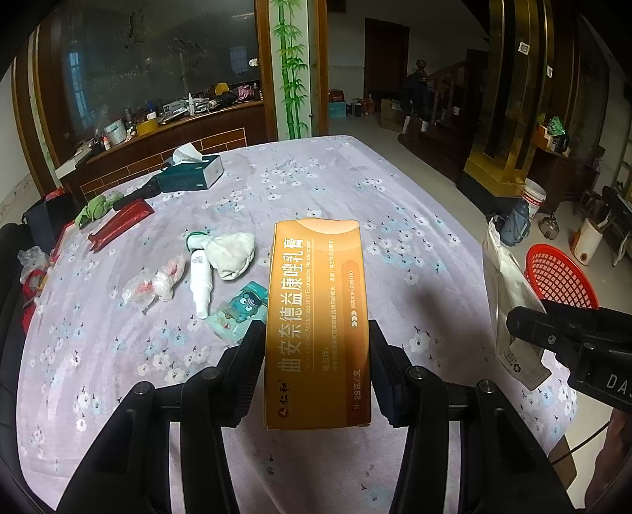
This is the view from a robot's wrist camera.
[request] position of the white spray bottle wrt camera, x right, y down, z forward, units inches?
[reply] (-5.7, 0.9, 11.0)
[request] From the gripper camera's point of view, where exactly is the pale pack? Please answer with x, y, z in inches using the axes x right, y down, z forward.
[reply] (4.9, 0.8, 4.7)
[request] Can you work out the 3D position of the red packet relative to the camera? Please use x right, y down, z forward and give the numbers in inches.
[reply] (-16.4, -3.2, 15.5)
